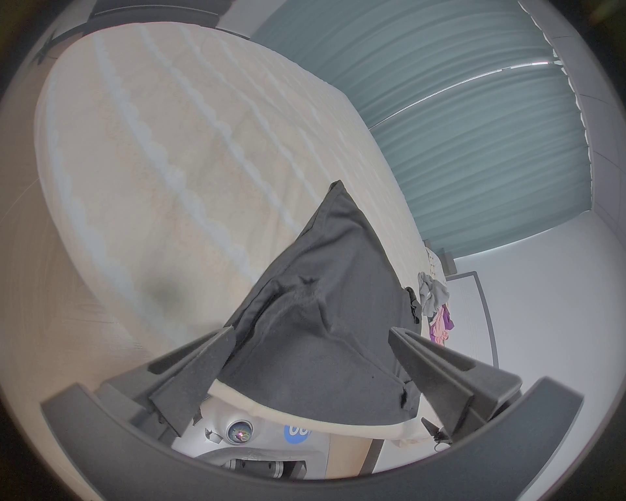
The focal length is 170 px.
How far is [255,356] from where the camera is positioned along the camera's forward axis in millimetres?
118

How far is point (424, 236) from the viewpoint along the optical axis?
172.3 centimetres

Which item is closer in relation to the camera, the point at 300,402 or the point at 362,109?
the point at 300,402

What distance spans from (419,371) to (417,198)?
72.16 inches

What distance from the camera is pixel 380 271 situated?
1.146ft

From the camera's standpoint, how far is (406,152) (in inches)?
49.68

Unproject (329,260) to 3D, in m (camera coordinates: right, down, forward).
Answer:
(0.022, 0.013, 0.220)

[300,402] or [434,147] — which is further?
[434,147]

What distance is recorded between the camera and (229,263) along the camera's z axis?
0.128 metres

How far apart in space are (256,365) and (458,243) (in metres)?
2.275

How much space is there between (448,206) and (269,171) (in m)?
1.889

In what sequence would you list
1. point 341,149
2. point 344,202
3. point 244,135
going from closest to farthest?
point 244,135, point 344,202, point 341,149

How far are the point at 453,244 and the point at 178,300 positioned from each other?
2.303 meters

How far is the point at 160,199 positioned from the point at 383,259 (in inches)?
15.54

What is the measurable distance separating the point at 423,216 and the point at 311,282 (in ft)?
6.110

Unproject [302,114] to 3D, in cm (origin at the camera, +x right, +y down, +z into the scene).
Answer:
(-2.1, -28.4, 29.5)

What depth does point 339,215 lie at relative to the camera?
0.270m

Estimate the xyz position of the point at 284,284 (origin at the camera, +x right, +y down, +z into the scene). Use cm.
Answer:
(-2.7, 3.2, 15.6)

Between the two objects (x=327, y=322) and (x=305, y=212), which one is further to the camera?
(x=305, y=212)

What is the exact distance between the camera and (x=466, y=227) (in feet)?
4.658

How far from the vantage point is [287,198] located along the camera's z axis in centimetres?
19.7

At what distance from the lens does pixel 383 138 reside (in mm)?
1268

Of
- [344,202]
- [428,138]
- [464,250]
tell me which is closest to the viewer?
[344,202]
